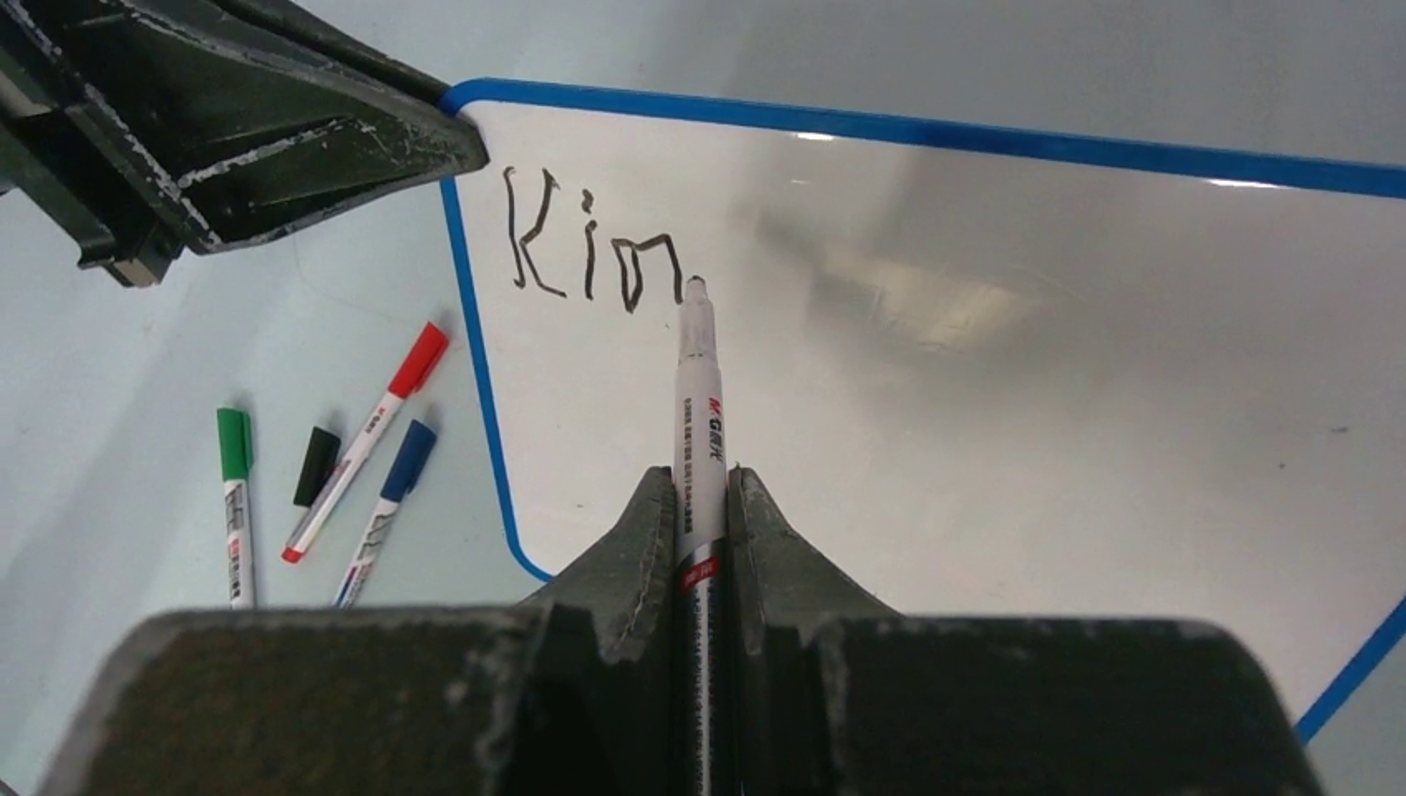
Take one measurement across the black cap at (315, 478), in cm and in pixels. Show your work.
Real size ≈ 4.0 cm
Edges: (308, 506), (328, 431)
Size in the image = √((328 − 308)² + (506 − 431)²) = 78 px
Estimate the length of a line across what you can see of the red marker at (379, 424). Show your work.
Real size ≈ 14.0 cm
Edges: (292, 560), (440, 330)
Size in the image = √((440 − 292)² + (560 − 330)²) = 274 px
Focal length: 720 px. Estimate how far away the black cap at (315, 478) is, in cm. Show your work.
Depth = focal length × real size / size in the image = 720 × 4.0 / 78 = 36.9 cm
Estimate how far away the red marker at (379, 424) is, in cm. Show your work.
Depth = focal length × real size / size in the image = 720 × 14.0 / 274 = 36.8 cm
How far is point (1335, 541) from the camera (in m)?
0.195
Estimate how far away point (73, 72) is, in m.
0.169
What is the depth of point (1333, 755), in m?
0.269
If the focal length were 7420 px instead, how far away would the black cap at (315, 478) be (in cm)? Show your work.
Depth = focal length × real size / size in the image = 7420 × 4.0 / 78 = 380.5 cm
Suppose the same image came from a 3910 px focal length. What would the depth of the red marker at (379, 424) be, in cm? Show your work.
Depth = focal length × real size / size in the image = 3910 × 14.0 / 274 = 199.8 cm
